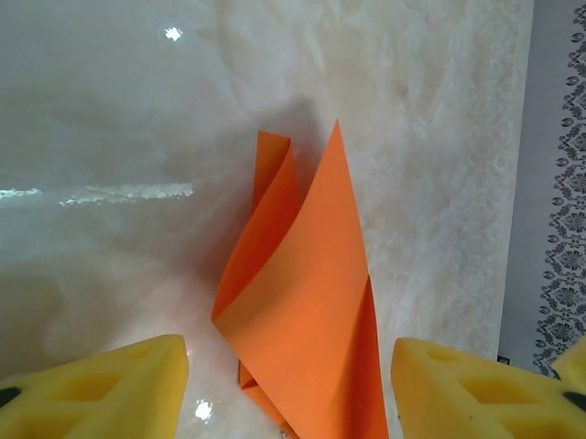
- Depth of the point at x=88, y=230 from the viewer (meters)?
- 0.090 meters
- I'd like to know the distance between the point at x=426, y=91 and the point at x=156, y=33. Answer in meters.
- 0.192 meters
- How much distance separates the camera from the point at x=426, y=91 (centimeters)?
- 23.6 centimeters
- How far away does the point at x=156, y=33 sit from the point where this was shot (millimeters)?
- 97 millimeters
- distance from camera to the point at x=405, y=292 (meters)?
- 0.246 meters
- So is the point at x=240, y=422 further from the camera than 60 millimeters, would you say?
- yes
